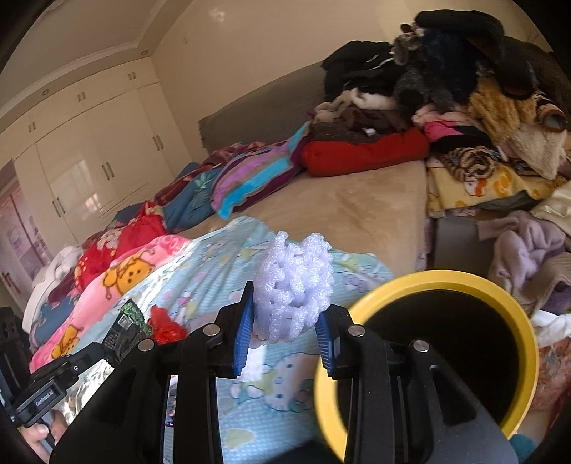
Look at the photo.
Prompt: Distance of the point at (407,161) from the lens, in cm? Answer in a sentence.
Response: It's 69.9 cm away.

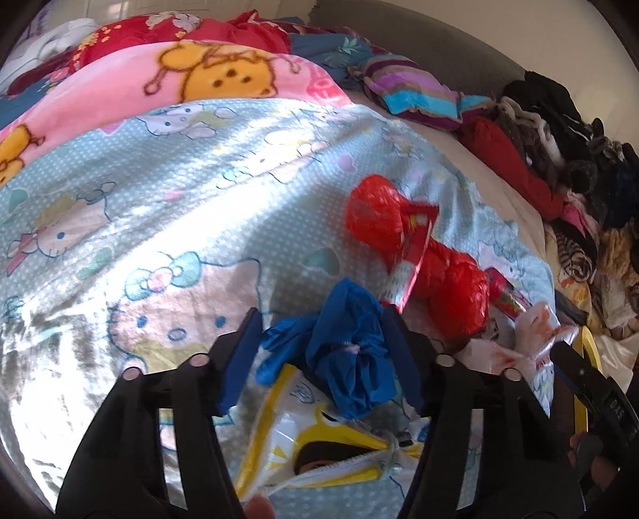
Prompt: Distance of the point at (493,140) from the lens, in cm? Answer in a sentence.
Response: It's 59.7 cm away.

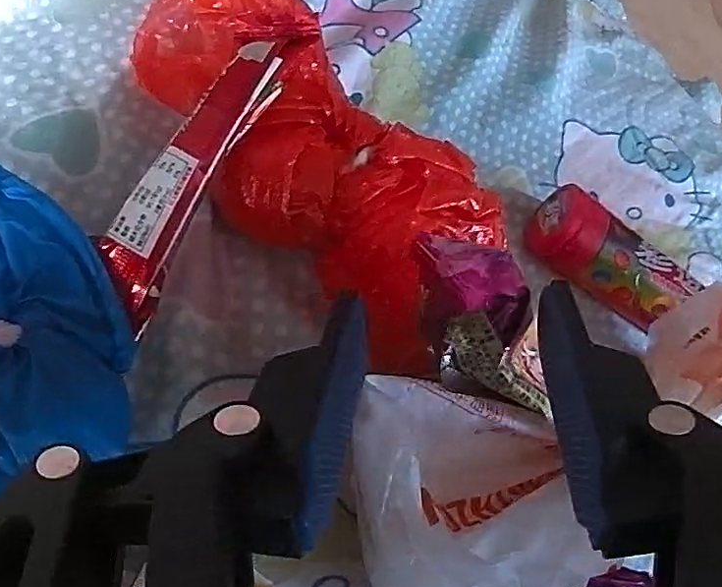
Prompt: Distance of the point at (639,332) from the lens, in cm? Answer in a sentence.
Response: It's 22.6 cm away.

